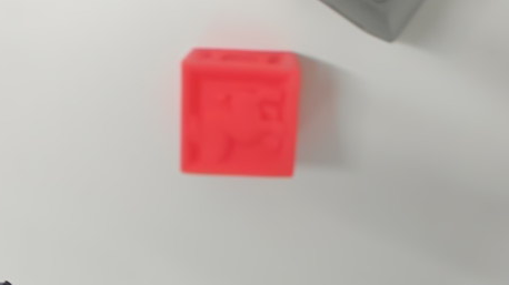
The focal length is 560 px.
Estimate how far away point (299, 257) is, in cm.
33.6
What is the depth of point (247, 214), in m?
0.33
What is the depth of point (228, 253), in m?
0.34
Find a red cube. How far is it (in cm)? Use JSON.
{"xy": [240, 94], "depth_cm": 25.7}
